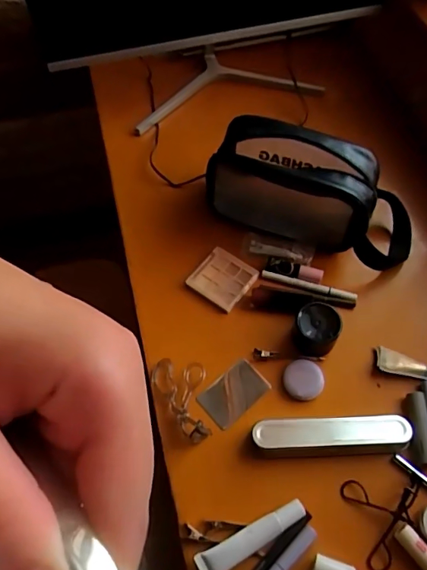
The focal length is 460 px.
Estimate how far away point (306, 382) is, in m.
0.521
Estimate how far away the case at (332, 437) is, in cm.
50.0
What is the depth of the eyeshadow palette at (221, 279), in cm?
60.4
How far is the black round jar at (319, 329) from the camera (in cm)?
53.3
